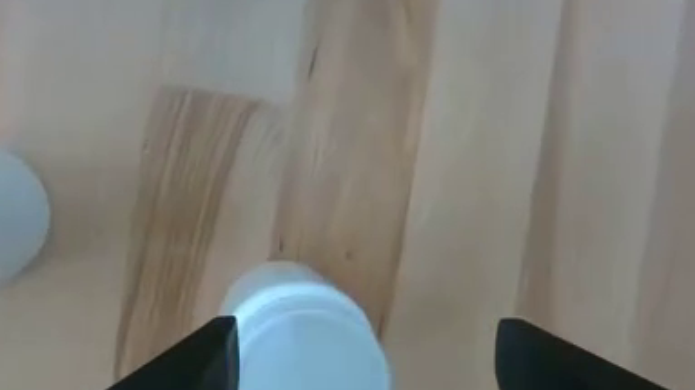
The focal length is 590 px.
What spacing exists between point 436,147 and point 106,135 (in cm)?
11.4

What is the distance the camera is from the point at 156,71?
0.193m

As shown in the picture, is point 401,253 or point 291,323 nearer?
point 291,323

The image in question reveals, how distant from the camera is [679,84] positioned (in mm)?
246

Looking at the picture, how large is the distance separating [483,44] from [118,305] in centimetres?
16.0

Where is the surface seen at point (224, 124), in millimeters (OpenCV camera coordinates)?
(-42, -23, 198)

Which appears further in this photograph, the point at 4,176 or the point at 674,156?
the point at 674,156

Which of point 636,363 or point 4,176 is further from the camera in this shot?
point 636,363

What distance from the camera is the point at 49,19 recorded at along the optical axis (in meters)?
0.186

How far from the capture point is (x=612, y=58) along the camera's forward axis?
239 millimetres

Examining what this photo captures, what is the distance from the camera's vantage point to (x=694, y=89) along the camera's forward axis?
0.247 metres

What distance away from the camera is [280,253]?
0.202 metres

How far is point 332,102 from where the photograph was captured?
20.8cm

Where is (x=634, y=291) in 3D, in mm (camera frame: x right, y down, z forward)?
(112, 38, 232)

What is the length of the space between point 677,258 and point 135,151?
0.211m

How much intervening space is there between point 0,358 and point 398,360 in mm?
135

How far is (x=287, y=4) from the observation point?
206mm

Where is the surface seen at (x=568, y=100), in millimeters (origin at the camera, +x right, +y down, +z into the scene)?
(84, -36, 232)

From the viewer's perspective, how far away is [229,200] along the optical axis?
0.650 ft

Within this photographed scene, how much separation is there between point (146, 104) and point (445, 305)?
0.414 feet

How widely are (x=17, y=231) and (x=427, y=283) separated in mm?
135
